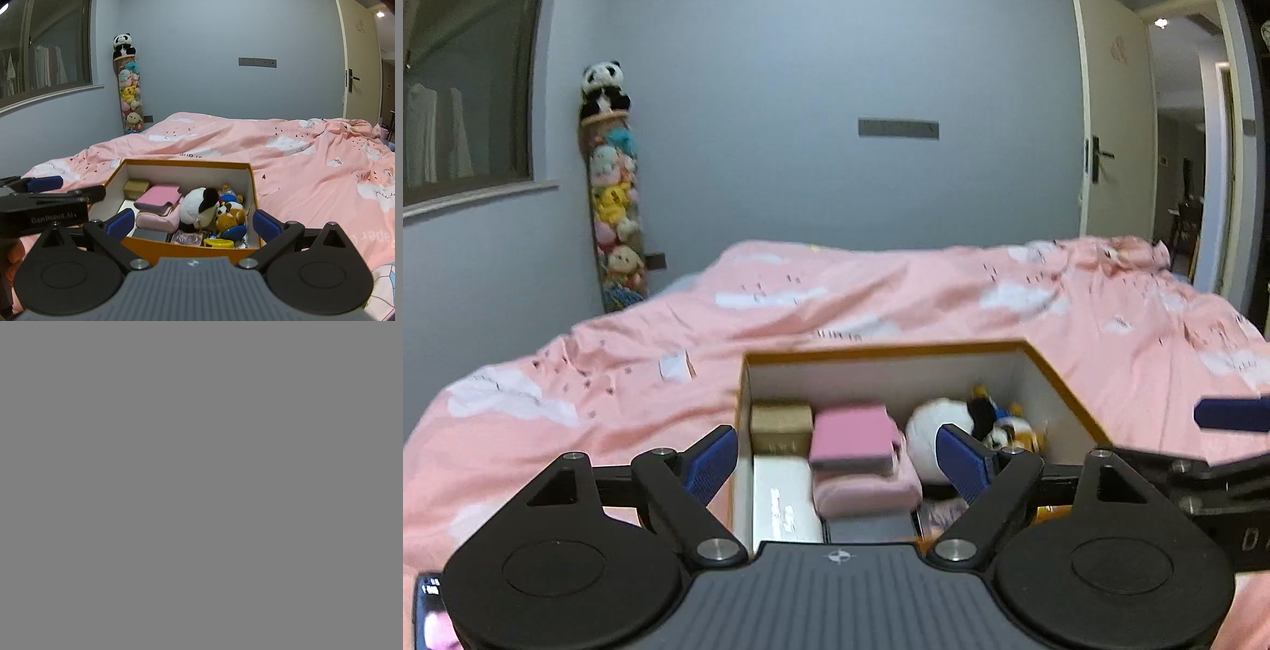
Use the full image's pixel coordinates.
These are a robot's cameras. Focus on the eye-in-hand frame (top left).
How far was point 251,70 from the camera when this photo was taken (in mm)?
1774

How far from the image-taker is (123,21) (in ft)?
5.596

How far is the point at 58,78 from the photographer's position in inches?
50.30

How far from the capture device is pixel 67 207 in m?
0.115

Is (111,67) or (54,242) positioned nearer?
(54,242)

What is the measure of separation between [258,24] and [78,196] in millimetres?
2254

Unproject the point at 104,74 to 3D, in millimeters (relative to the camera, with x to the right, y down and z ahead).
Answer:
(-1028, -1039, 1733)

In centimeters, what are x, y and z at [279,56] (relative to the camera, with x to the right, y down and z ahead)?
(93.2, -120.8, 161.8)

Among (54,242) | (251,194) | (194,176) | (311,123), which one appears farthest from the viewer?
(311,123)

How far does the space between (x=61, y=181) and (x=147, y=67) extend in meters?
2.179

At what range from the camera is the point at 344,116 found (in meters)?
1.459

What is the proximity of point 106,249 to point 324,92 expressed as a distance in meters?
2.315

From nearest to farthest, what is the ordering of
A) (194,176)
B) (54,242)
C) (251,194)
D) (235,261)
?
(54,242)
(235,261)
(251,194)
(194,176)

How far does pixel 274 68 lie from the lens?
1698 mm

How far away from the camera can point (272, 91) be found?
1.811 m

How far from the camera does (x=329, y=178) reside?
0.379 m

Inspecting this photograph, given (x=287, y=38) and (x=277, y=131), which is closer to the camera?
(x=277, y=131)

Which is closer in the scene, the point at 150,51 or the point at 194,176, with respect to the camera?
the point at 194,176

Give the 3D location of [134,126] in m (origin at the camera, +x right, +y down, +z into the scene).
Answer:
(-0.736, -0.487, 2.168)

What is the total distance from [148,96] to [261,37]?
1.529 m

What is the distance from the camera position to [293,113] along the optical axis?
1.835 metres

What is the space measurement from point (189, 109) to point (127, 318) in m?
2.210

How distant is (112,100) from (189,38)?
1.154 m
